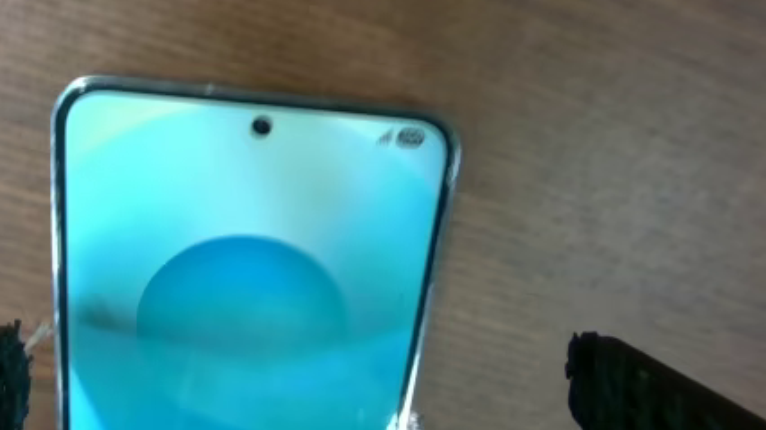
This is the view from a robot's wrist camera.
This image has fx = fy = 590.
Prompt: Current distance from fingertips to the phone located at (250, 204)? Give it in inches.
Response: roughly 1.1 inches

